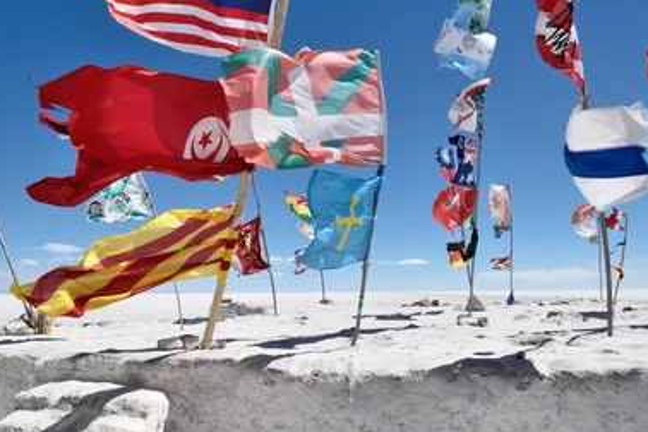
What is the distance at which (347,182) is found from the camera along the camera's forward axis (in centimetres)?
496

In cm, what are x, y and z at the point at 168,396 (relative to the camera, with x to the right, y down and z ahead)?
(-134, 155, 403)

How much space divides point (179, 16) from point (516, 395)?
4303mm

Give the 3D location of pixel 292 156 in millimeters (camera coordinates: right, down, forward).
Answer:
(-262, -468, 3781)

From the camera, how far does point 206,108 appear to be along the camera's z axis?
4057 millimetres

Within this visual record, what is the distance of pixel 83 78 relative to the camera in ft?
12.8

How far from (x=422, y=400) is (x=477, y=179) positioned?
7.19 meters

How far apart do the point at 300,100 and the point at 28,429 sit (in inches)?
134

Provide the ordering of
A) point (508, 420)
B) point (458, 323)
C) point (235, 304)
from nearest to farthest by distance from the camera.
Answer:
point (508, 420)
point (458, 323)
point (235, 304)

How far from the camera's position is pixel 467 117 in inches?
417

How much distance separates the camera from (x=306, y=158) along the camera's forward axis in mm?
3811

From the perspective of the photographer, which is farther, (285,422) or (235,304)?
(235,304)

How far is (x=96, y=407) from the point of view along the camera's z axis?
12.4ft

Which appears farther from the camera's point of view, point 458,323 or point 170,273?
point 458,323

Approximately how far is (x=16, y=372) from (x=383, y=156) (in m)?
4.13

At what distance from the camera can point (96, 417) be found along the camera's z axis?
146 inches

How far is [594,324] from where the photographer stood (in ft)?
27.9

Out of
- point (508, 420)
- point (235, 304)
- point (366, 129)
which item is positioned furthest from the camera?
point (235, 304)

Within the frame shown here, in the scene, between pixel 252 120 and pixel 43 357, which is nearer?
pixel 252 120

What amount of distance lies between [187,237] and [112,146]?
39.2 inches

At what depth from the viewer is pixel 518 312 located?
1278 cm

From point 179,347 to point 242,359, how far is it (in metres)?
1.85

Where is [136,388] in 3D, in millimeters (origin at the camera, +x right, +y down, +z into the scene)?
(-1648, 1501, 4082)
